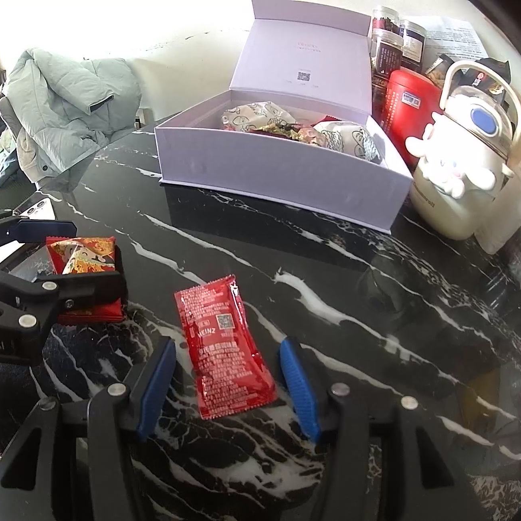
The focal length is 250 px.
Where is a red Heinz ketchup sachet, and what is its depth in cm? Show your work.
Location: (226, 349)
Endpoints: (190, 357), (253, 338)
Size in the image = sqrt((253 - 190)**2 + (357 - 338)**2) = 66 px
Actual size ~ 3.4 cm
Distance from the camera = focal length * actual size / size in the image = 250 * 3.4 / 66 = 12.9 cm
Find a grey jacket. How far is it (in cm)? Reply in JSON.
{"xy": [61, 116], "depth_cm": 52.4}
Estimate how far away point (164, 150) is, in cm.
19.7
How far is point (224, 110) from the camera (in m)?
0.31
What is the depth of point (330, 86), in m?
0.27
